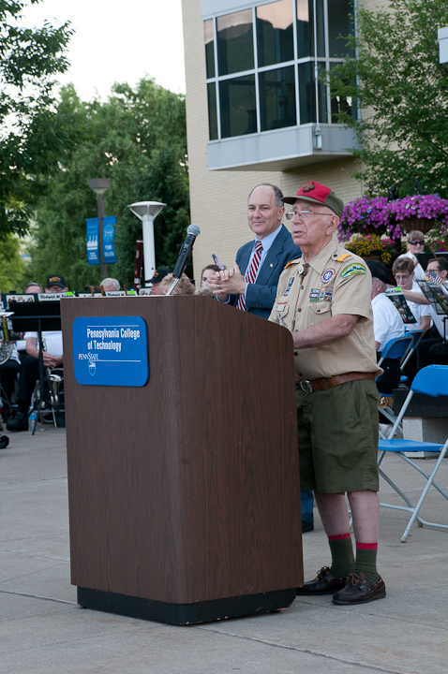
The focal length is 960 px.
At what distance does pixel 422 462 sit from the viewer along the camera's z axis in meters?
8.80

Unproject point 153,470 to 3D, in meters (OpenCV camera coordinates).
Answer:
(-0.29, 0.54, 3.91)

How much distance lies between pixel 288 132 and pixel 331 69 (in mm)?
2357

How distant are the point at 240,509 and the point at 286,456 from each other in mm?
338

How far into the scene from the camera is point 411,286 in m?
11.6

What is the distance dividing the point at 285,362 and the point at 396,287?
7.46m

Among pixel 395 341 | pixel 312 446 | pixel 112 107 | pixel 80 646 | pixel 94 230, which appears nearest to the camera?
pixel 80 646

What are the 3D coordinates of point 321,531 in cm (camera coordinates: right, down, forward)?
(62, 122, 607)

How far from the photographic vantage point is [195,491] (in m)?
3.85

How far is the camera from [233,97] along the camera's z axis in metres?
26.2

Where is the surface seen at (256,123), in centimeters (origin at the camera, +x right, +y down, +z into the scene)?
(86, -572, 2577)

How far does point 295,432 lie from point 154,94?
5363 centimetres

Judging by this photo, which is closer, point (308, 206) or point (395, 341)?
point (308, 206)

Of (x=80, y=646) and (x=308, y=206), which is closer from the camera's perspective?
(x=80, y=646)

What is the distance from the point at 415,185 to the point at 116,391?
51.3ft

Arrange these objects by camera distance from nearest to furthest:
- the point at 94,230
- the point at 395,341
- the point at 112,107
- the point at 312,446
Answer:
1. the point at 312,446
2. the point at 395,341
3. the point at 94,230
4. the point at 112,107

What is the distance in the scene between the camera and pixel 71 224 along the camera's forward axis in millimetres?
52562

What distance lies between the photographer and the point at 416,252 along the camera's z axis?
13.2 m

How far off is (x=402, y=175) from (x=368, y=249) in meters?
6.38

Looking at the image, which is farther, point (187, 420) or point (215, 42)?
point (215, 42)

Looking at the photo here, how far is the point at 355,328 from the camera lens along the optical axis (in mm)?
4367

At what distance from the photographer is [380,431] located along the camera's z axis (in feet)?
32.1

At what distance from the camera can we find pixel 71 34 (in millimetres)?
20641
